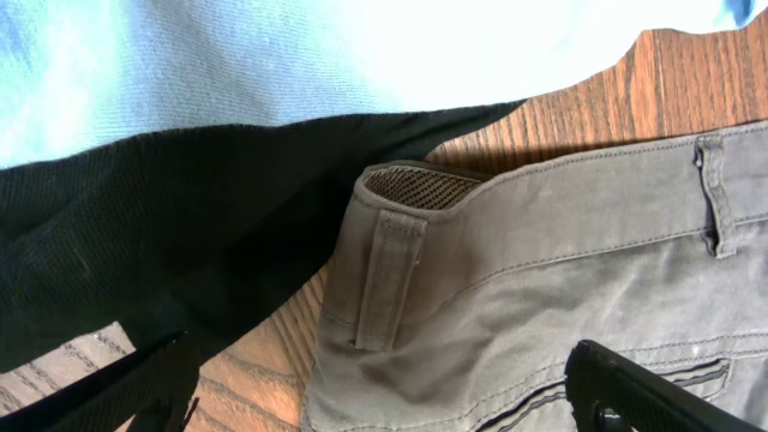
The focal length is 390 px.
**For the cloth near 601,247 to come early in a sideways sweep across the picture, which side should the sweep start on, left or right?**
Right.

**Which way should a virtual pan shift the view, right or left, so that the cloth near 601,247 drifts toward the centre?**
Right.

